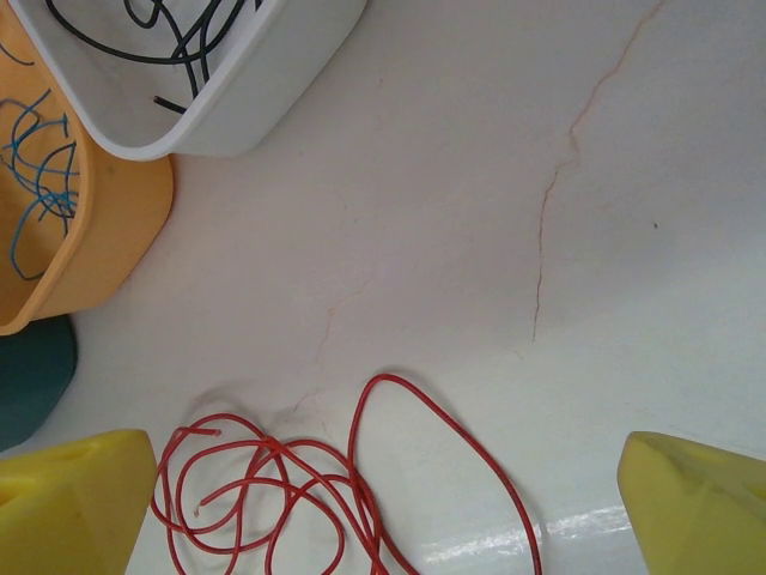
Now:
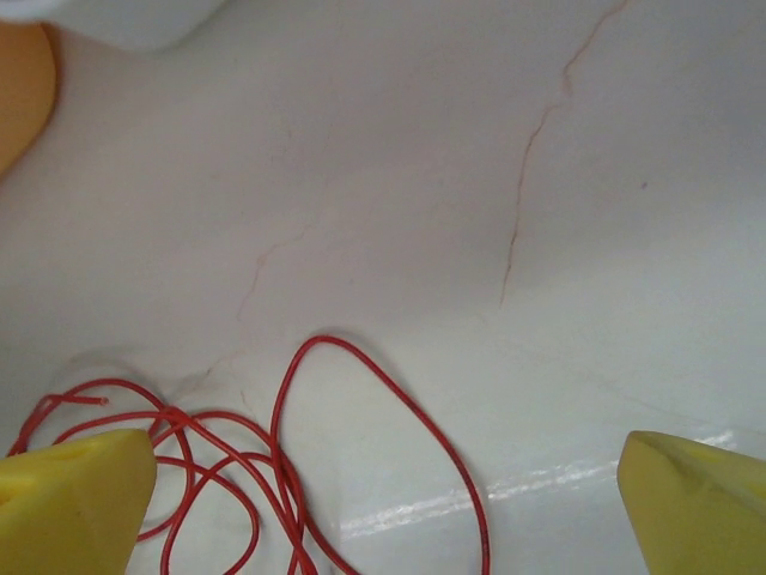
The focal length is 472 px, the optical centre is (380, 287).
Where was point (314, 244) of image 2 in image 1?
[371, 297]
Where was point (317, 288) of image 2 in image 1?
[377, 333]
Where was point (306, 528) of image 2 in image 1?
[383, 542]
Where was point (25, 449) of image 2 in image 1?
[166, 471]
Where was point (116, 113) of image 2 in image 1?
[216, 202]
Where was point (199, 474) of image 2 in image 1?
[293, 493]
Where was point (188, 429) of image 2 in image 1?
[282, 455]
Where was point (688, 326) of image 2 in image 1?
[715, 354]
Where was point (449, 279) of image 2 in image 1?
[486, 321]
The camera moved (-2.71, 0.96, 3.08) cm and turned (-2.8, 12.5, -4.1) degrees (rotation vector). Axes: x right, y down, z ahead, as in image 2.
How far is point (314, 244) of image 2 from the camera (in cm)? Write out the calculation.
Match in image 1: (371, 297)
Lens distortion: small
Corrected for the turn = (371, 297) rotated by (2.8, -12.5, 4.1) degrees = (266, 269)
Disparity in x = 266 - 314 = -48 px
Pixels from centre = 266 - 380 = -114 px
Depth = (focal length * move right - pixels from centre * move ahead) / disparity = (472 * (-2.71) - (-114) * 3.08) / (-48) = (-1279.12 - (-351.12)) / (-48) = -928 / (-48) = 19.3 cm
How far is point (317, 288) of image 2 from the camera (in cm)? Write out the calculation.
Match in image 1: (377, 333)
Lens distortion: small
Corrected for the turn = (377, 333) rotated by (2.8, -12.5, 4.1) degrees = (270, 307)
Disparity in x = 270 - 317 = -47 px
Pixels from centre = 270 - 380 = -110 px
Depth = (focal length * move right - pixels from centre * move ahead) / disparity = (472 * (-2.71) - (-110) * 3.08) / (-47) = (-1279.12 - (-338.8)) / (-47) = -940.32 / (-47) = 20.0 cm
